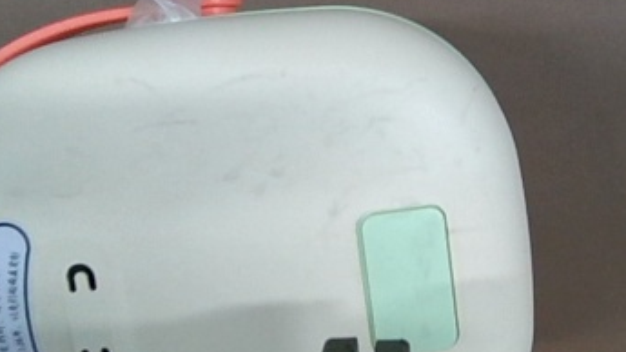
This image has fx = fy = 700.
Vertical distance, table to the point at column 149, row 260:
18.7 cm
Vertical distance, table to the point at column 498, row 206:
17.9 cm
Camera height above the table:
37.9 cm
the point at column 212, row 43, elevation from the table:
17.5 cm
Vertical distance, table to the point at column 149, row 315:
18.7 cm
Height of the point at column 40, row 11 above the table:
0.0 cm
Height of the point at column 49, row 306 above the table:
18.7 cm
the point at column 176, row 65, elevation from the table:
18.0 cm
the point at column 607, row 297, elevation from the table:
0.0 cm
